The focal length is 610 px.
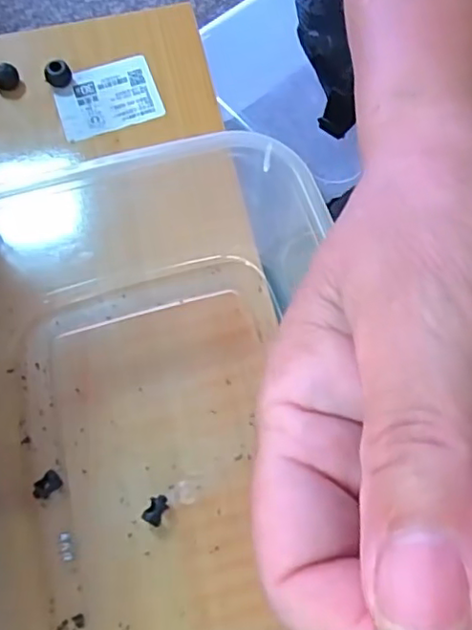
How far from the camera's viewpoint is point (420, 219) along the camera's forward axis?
0.12 meters

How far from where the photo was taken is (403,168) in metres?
0.14

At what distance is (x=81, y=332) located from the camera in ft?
1.00

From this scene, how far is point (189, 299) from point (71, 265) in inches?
2.52

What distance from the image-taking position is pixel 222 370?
0.980ft

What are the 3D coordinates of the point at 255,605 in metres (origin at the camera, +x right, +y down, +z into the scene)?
(0.008, 0.119, 0.266)

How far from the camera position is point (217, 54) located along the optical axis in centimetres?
68.7

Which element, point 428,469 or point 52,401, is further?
point 52,401

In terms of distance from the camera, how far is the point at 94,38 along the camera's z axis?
37.4 cm

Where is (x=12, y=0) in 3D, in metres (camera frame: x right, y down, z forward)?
(-0.404, -0.568, 1.060)

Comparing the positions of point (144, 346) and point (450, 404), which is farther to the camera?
point (144, 346)

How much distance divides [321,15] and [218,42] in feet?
0.43

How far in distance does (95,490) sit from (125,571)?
35 mm

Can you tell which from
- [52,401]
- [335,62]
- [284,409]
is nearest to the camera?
[284,409]

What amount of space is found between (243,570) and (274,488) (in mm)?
166

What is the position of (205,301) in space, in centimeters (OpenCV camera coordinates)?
(-1.5, -0.7, 30.8)

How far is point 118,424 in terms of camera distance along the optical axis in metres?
0.29

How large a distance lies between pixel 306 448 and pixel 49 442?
19.7cm

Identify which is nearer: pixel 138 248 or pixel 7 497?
pixel 7 497

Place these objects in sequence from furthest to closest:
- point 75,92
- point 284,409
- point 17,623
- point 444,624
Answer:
point 75,92 > point 17,623 > point 284,409 > point 444,624

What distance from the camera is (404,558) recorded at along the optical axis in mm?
100

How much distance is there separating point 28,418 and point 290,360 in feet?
0.65

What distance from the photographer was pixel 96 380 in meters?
0.30
